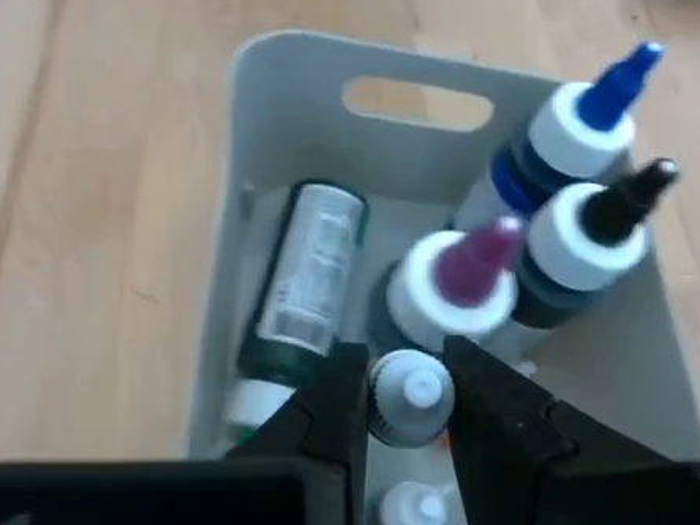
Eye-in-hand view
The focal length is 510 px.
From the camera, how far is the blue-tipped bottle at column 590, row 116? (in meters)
roughly 0.139 m
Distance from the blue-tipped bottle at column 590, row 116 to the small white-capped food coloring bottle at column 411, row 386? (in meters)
roughly 0.098 m
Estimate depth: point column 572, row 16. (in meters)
roughly 0.343 m
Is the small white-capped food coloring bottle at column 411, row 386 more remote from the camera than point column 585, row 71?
no
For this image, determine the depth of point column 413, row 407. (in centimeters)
roughly 8.5 cm
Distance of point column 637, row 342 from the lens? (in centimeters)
roughly 15.5 cm
